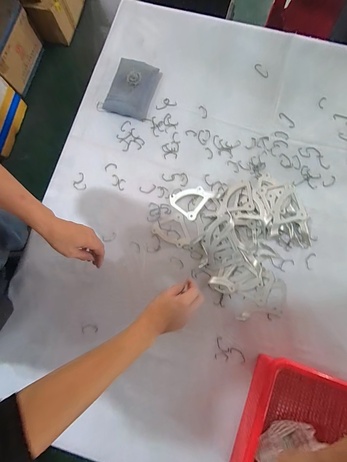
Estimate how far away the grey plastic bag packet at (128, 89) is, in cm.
58.5
